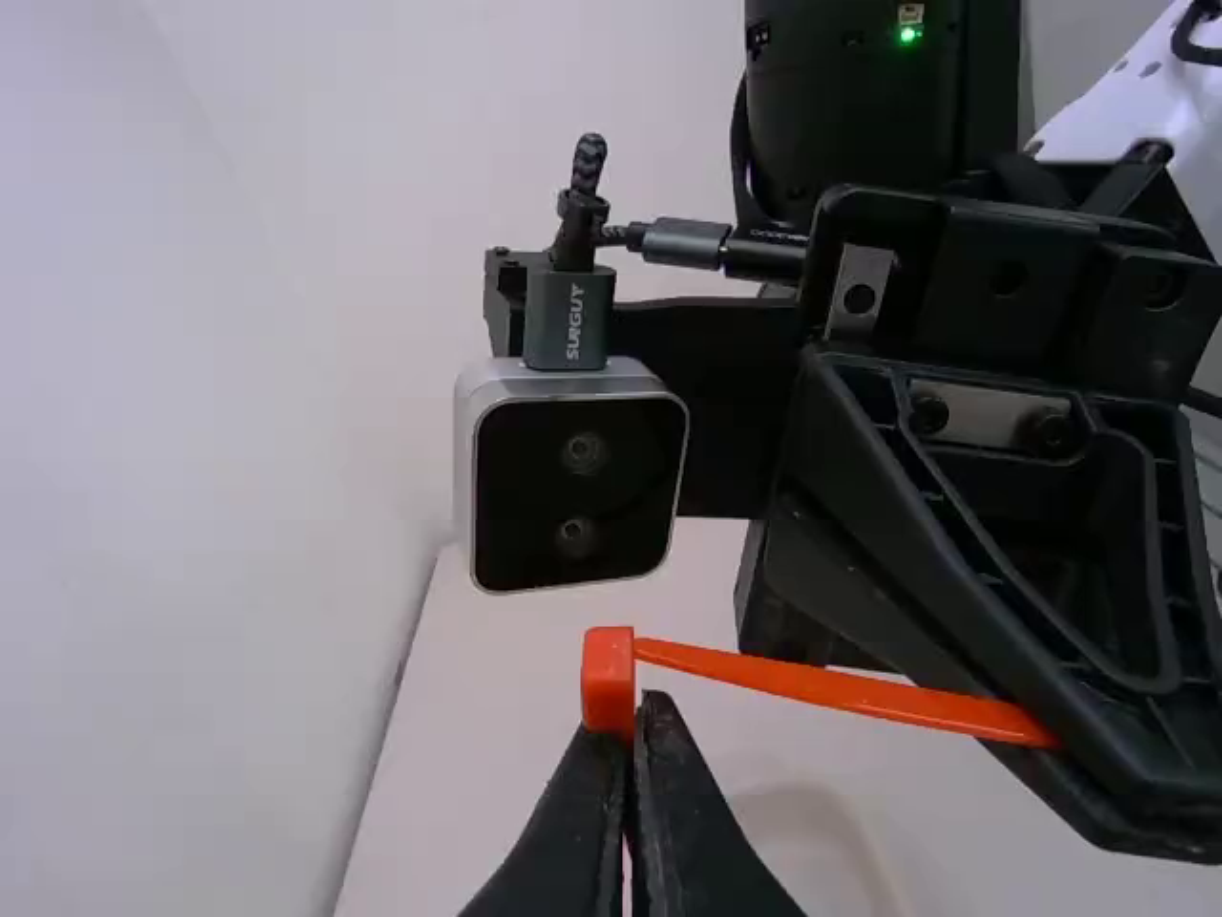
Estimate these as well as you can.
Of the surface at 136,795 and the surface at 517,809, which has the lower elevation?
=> The surface at 517,809 is lower.
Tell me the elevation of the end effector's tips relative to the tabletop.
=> The drop is 38.7cm.
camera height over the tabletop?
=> It's 45.7cm up.
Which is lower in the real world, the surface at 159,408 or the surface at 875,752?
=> It's the surface at 875,752.
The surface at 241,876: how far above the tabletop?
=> Its height is 8.1cm.
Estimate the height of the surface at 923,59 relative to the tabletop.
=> Its height is 44.0cm.
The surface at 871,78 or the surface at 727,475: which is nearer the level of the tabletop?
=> It's the surface at 727,475.
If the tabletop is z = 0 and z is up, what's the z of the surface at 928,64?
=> It's 43.8cm up.
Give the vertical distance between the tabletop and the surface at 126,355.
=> It's 39.9cm up.
